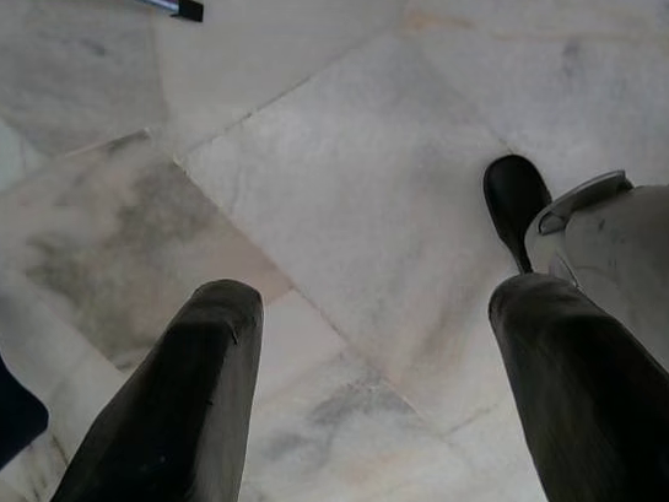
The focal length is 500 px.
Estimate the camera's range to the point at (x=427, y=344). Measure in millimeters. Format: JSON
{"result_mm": 661}
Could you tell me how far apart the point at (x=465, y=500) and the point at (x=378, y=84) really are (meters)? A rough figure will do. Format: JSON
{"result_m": 0.58}
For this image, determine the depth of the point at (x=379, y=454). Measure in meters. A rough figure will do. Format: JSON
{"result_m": 0.71}
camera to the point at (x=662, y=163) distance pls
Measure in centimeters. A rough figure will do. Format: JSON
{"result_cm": 57}
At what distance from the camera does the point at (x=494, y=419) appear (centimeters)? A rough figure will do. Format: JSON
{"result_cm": 66}
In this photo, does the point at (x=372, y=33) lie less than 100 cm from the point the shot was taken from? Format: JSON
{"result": true}
